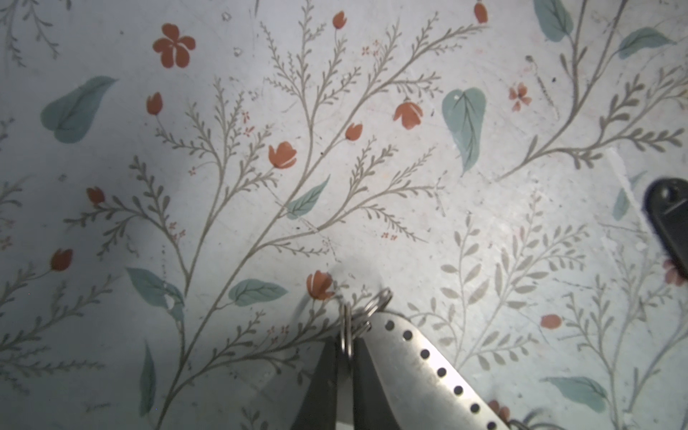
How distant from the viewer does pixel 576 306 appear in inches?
4.19

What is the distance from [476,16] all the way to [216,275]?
15.2 centimetres

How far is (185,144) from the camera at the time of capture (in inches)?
3.92

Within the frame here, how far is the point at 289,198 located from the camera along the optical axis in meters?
0.101

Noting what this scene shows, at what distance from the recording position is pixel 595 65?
10.7cm

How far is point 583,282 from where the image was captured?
4.20 inches

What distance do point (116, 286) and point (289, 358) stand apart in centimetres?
7.6

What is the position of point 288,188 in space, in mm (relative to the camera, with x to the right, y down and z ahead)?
(-23, -11, 101)

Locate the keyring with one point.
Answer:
(348, 331)

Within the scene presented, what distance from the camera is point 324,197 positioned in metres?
0.102

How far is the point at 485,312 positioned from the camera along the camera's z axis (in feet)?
0.344

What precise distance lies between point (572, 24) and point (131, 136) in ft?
0.636

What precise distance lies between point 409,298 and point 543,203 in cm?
7.1

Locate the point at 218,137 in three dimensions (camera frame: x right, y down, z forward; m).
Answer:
(-0.052, -0.030, 0.100)

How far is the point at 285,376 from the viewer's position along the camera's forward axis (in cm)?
10.1
